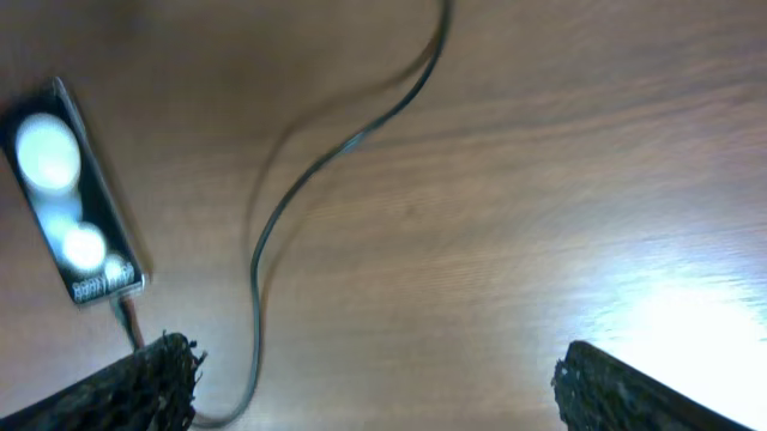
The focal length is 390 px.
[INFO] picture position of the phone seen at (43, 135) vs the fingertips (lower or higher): higher
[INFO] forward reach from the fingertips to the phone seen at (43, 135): 21.6 centimeters
